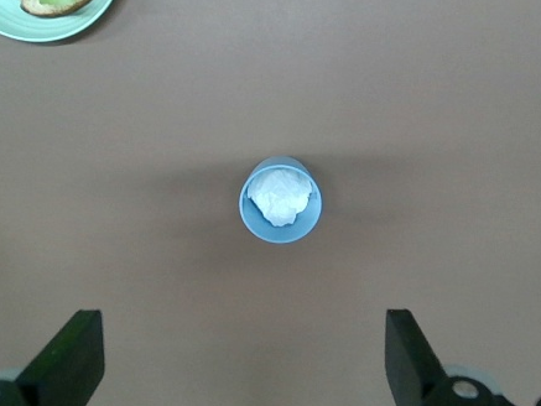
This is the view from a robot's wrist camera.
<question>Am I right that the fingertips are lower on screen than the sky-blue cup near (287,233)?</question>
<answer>Yes.</answer>
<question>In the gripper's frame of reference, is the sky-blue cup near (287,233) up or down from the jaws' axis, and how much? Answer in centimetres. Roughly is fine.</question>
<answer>7 cm down.</answer>
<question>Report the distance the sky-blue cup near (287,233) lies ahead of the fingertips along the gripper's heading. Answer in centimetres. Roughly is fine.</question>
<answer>34 cm.</answer>
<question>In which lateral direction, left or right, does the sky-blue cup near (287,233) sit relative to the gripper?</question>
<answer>Right.</answer>
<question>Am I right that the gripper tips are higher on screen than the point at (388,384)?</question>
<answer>Yes.</answer>
